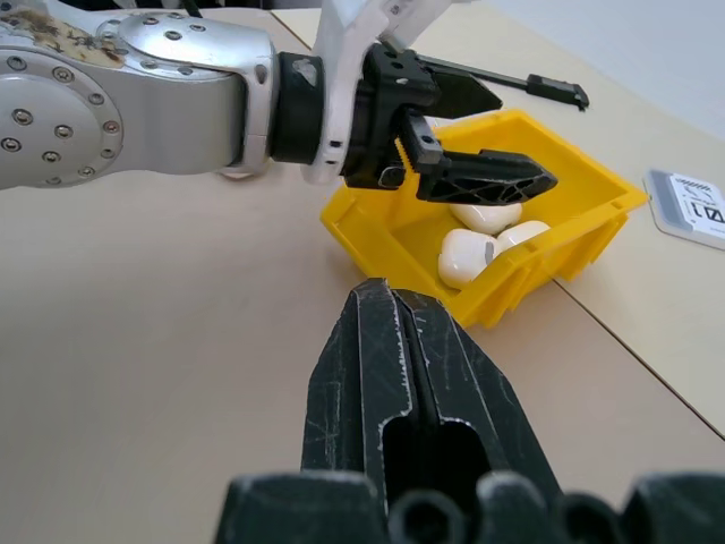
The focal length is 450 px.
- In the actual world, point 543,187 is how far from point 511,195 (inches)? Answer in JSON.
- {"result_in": 0.7}
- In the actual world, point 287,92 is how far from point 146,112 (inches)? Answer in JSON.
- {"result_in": 2.2}
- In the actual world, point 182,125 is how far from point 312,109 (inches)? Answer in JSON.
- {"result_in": 2.1}
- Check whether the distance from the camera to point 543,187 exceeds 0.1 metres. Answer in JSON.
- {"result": true}
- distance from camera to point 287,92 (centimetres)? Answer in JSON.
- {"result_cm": 18.5}
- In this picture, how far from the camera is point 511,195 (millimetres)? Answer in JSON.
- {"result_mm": 229}
